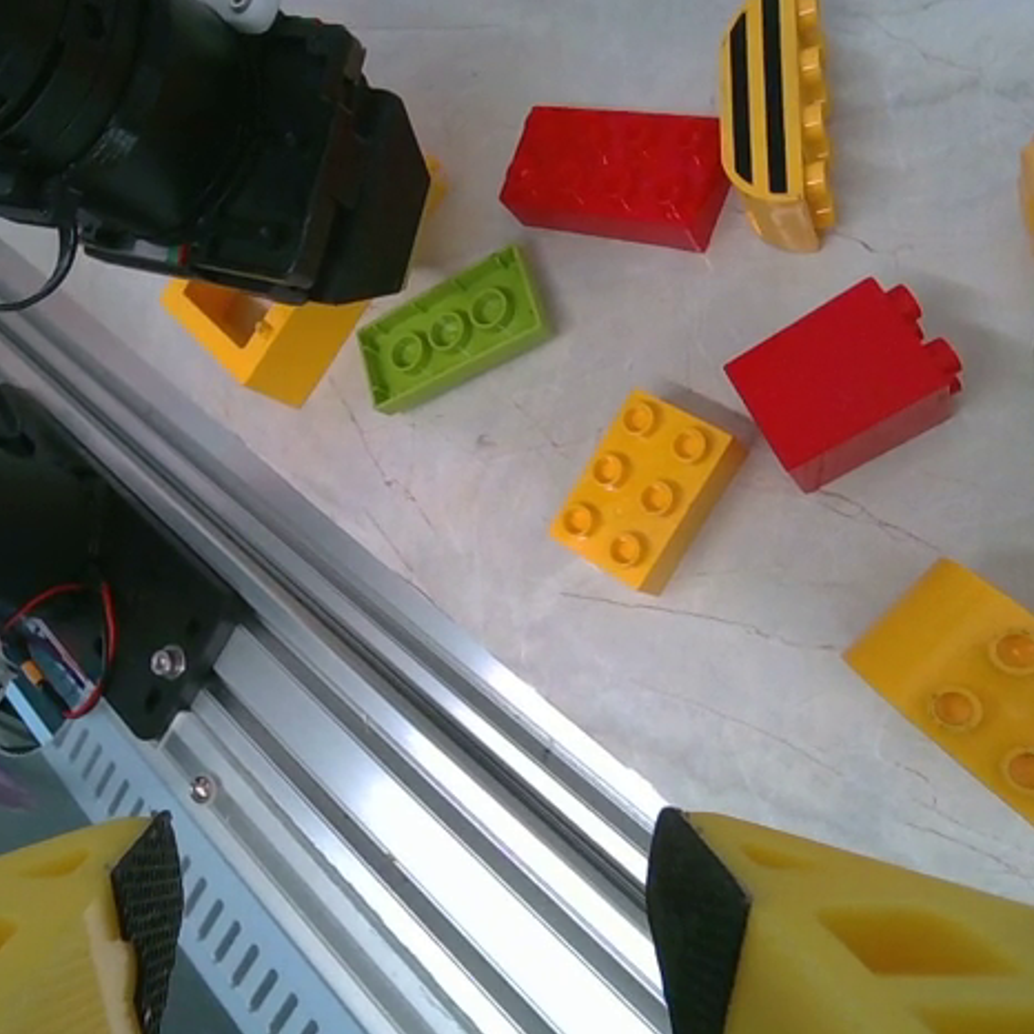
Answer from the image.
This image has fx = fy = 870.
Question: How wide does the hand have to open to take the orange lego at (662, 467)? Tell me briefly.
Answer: Best guess: 1.3 inches.

